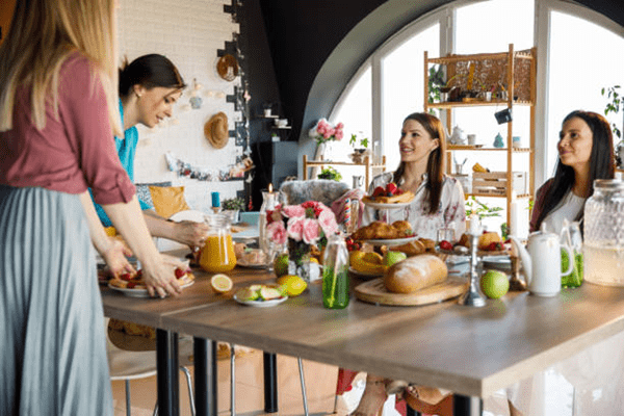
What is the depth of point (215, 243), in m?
2.342
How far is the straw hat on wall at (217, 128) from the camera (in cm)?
711.7
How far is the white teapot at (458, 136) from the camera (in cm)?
625.4
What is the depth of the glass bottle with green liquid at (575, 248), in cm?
212.9
